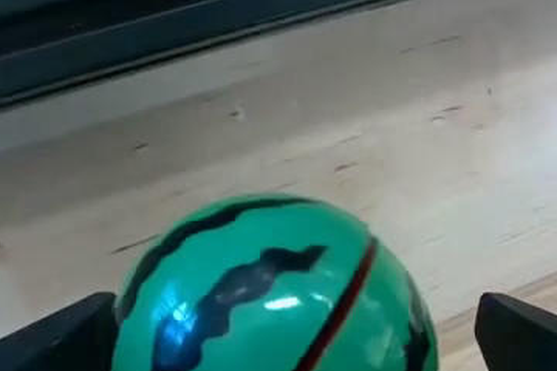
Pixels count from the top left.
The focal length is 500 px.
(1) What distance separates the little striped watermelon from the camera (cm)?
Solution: 7.8cm.
